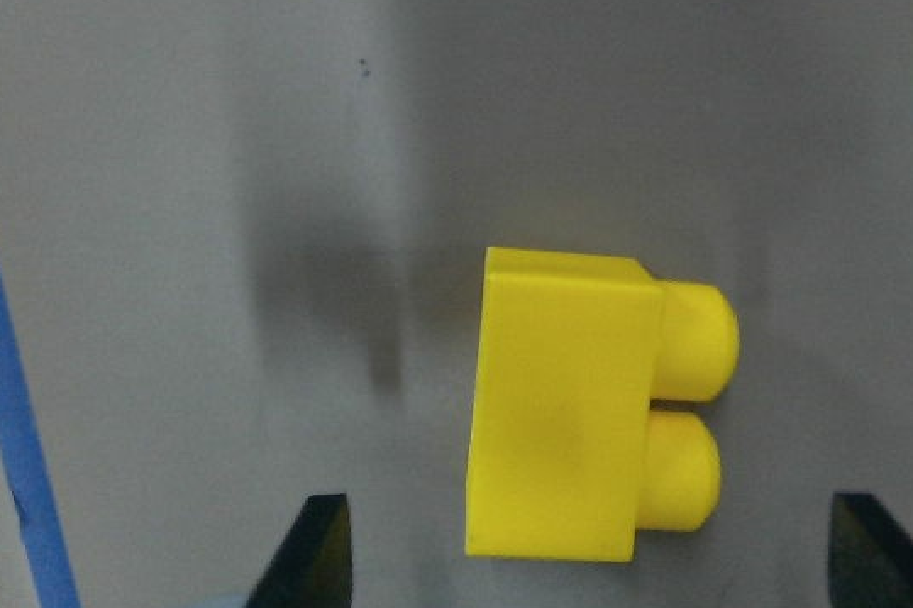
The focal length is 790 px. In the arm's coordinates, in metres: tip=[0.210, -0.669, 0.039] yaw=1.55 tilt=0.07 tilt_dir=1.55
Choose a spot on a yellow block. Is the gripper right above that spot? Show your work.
Yellow block: pixel (576, 466)
Where the gripper would land: (588, 479)
Offset right in the picture ≈ -0.003 m
Offset up in the picture ≈ 0.003 m
Picture right, in the arm's axes = (cos(yaw), sin(yaw)) = (cos(1.55), sin(1.55)) = (0.021, 1.000)
Picture up, in the arm's axes = (-sin(yaw), cos(yaw)) = (-1.000, 0.021)
Move = offset right * picture right + offset up * picture up = -0.003 * (0.021, 1.000) + 0.003 * (-1.000, 0.021) = (-0.003, -0.003) m
Target = tip + move = (0.210, -0.669) + (-0.003, -0.003) = (0.207, -0.672) m
Distance to move = sqrt((-0.003)^2 + (-0.003)^2) = 0.004 m
Lined up (within 0.02 m)? 0.004 < 0.02, so yes
